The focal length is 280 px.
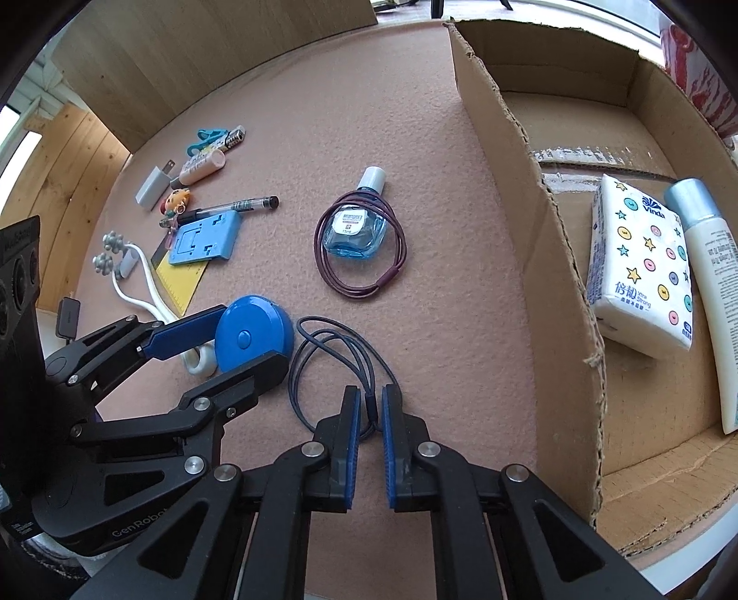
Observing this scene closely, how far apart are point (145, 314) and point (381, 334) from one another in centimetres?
21.8

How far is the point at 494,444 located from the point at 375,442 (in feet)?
0.18

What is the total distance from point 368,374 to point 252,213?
13.7cm

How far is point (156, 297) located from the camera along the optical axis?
0.605ft

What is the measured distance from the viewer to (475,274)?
125 millimetres

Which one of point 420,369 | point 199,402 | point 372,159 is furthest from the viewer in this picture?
point 372,159

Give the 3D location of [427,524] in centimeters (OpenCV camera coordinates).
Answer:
(2.6, 9.5, 10.6)

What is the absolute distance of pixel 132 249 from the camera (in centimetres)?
22.1

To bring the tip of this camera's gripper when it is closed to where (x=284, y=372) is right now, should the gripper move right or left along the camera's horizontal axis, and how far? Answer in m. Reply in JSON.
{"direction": "left", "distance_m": 0.043}

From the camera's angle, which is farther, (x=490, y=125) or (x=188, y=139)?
(x=188, y=139)

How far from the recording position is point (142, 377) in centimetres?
18.5

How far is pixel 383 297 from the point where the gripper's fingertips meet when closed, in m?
0.05

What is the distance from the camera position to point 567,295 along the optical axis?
61mm

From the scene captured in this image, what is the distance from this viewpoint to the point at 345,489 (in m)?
0.07

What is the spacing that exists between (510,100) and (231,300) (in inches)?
9.10

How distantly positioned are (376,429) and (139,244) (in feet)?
1.03

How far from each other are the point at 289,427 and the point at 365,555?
8.1cm

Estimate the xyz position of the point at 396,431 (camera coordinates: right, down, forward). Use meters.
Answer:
(0.009, 0.036, 0.087)

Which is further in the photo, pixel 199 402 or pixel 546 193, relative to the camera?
pixel 199 402

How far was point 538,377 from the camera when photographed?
10.2 centimetres

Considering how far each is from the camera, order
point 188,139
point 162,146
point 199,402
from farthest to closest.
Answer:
point 162,146 → point 188,139 → point 199,402

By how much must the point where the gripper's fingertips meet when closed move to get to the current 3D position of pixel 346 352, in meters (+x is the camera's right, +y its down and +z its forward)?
(-0.013, -0.021, 0.006)

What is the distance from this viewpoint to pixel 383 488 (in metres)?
0.12

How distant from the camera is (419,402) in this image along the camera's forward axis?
12.1 centimetres

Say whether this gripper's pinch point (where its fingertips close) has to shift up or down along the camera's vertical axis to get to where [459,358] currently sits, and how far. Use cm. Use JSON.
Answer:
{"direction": "up", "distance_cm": 2.0}

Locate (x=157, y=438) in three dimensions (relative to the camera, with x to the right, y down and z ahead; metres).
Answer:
(-0.076, 0.042, 0.074)

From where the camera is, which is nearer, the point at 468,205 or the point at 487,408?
the point at 487,408
